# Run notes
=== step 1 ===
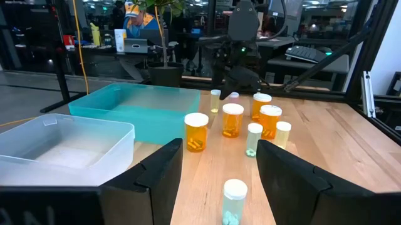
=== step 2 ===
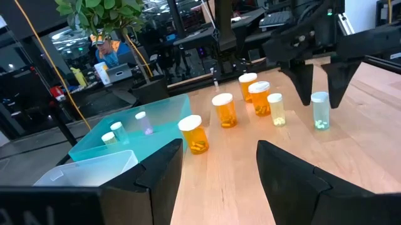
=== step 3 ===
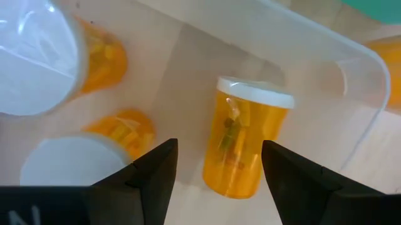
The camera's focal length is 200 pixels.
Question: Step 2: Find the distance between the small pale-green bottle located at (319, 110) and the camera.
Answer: 33.0 centimetres

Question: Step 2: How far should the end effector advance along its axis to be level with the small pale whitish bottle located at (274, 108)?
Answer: 25.7 centimetres

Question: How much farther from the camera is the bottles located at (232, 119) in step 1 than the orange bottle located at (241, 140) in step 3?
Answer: 31.0 centimetres

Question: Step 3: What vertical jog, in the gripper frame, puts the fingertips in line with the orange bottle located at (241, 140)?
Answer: 0.4 centimetres up

